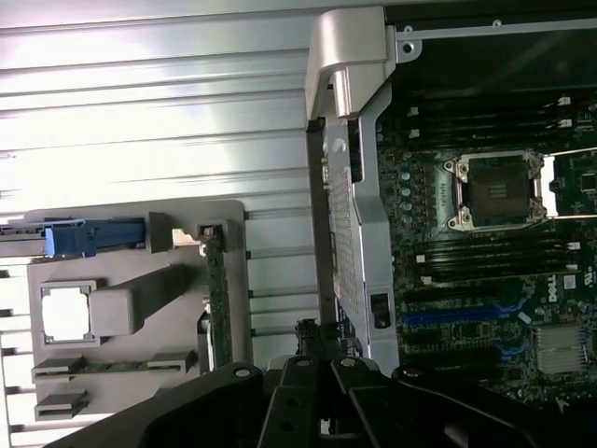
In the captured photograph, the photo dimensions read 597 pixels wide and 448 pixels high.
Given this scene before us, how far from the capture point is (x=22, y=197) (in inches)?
14.51

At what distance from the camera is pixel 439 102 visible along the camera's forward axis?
1.134 ft

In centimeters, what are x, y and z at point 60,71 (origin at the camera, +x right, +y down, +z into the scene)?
(-23.8, -15.7, 36.3)

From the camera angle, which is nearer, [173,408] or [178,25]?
[173,408]

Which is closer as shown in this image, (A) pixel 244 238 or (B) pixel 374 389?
(B) pixel 374 389

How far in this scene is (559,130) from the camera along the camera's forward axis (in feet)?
1.129

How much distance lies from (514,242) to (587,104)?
0.151 metres

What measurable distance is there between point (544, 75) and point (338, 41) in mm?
216

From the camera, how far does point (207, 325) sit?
29.5cm

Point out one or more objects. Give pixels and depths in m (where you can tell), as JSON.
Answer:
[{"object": "case wall", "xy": [346, 216]}, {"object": "gpu", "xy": [219, 299], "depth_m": 0.307}]

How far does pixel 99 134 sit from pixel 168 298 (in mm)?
184

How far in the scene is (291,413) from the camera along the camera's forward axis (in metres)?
0.079

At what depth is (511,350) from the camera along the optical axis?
35.7cm

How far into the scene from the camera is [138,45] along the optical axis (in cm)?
36.2

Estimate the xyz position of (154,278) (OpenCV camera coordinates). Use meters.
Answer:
(-0.111, 0.039, 0.285)

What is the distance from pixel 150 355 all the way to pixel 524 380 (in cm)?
37.4

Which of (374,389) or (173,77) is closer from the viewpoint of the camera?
(374,389)

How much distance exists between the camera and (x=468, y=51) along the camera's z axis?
23.0 cm
